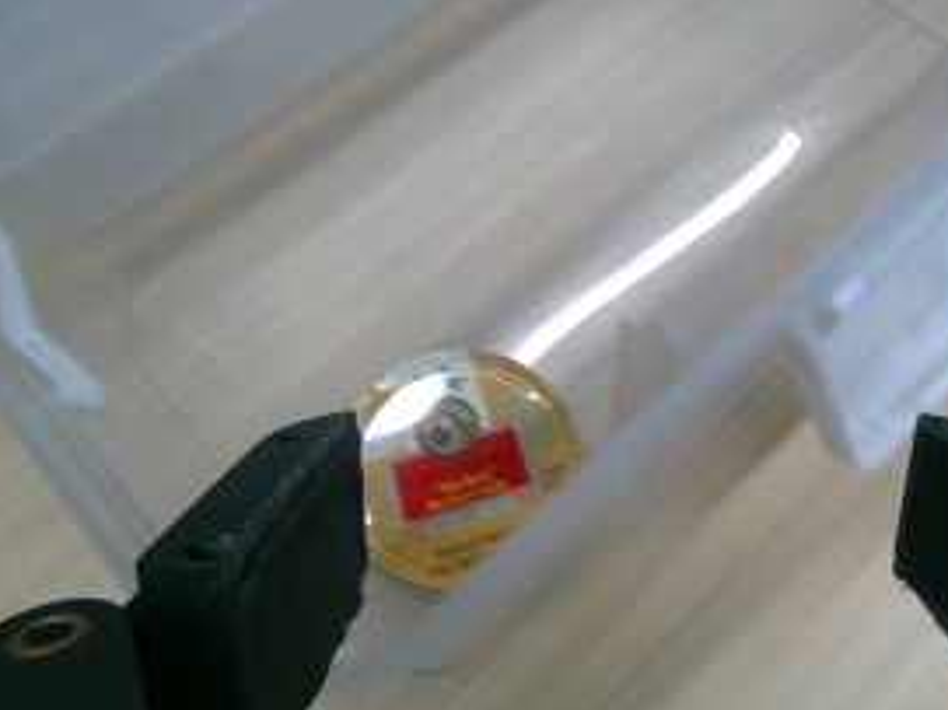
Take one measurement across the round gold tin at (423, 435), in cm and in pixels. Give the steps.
Real span ≈ 5.7 cm
Opposite edges: (375, 387), (513, 525)
Span in the image = √((513 - 375)² + (525 - 387)²) = 195 px
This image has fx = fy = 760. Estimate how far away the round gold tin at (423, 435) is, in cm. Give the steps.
Distance from the camera = focal length × real span / span in the image = 760 × 5.7 / 195 = 22.2 cm
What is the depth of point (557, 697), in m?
0.218
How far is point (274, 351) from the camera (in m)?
0.256
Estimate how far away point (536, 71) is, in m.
0.293
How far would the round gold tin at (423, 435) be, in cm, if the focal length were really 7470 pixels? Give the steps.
Distance from the camera = focal length × real span / span in the image = 7470 × 5.7 / 195 = 218.4 cm
